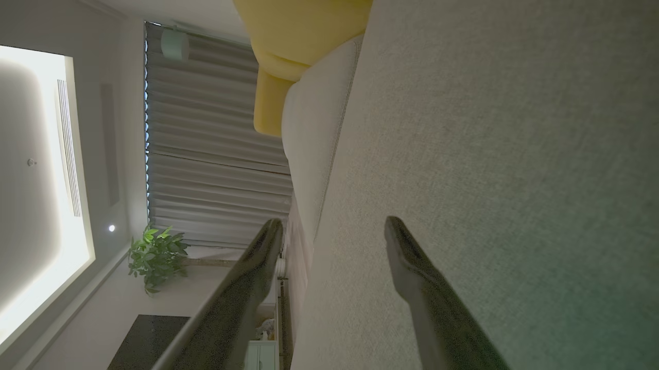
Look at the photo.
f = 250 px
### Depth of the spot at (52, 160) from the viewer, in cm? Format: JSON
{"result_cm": 218.9}

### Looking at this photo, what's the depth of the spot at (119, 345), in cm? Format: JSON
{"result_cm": 232.5}

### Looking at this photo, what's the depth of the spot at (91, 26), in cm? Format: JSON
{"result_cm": 239.0}

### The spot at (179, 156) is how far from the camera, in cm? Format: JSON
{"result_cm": 343.7}

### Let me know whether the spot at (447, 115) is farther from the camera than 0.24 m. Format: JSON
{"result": false}

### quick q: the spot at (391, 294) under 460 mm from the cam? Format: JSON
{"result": true}

